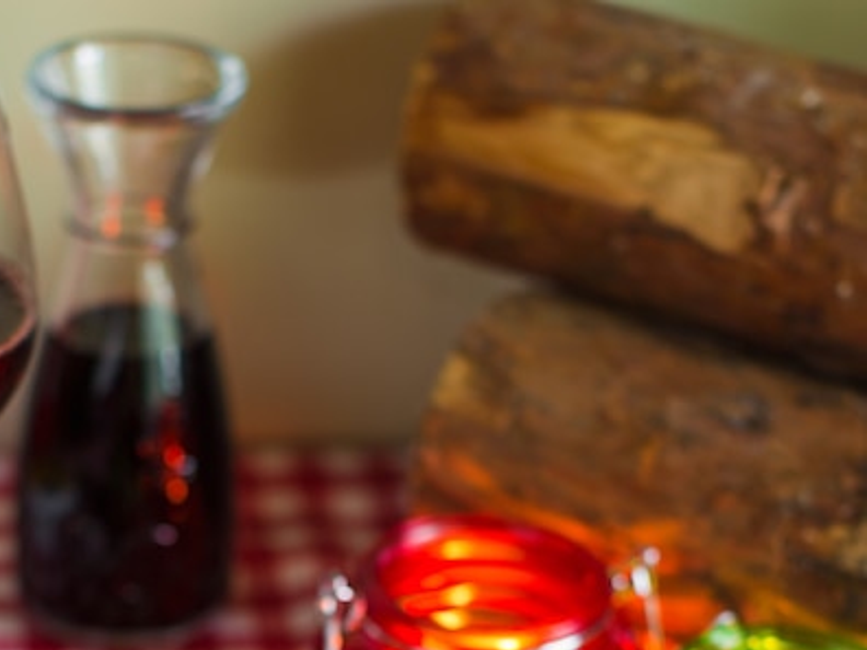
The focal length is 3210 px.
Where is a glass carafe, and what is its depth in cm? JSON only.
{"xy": [128, 349], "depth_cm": 106.2}
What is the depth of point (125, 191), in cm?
105.0
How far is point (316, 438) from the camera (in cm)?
125.8
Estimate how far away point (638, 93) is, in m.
1.066
